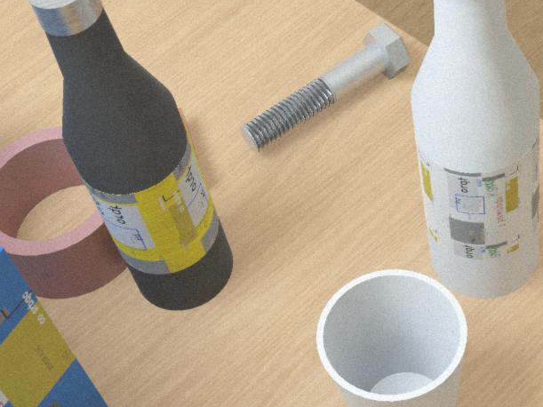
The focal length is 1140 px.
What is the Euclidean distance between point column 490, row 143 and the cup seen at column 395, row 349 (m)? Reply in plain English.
The Euclidean distance from point column 490, row 143 to the cup seen at column 395, row 349 measures 0.131 m.

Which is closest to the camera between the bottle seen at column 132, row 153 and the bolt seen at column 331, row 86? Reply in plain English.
The nearer to the camera, of the bottle seen at column 132, row 153 and the bolt seen at column 331, row 86, is the bottle.

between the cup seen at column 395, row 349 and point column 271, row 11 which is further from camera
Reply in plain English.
From the camera's viewpoint, the farther of the cup seen at column 395, row 349 and point column 271, row 11 is point column 271, row 11.

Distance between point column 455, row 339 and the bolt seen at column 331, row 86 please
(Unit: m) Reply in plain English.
The actual distance between point column 455, row 339 and the bolt seen at column 331, row 86 is close to 0.223 m.

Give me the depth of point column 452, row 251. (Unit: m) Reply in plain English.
The camera sees point column 452, row 251 at a depth of 0.604 m.

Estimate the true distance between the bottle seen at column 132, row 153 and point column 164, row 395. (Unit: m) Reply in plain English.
The direct distance between the bottle seen at column 132, row 153 and point column 164, row 395 works out to 0.155 m.

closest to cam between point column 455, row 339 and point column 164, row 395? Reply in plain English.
Of point column 455, row 339 and point column 164, row 395, the lower depth value goes to point column 455, row 339.

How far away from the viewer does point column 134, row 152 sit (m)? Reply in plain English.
The distance from the camera to point column 134, row 152 is 0.552 m.

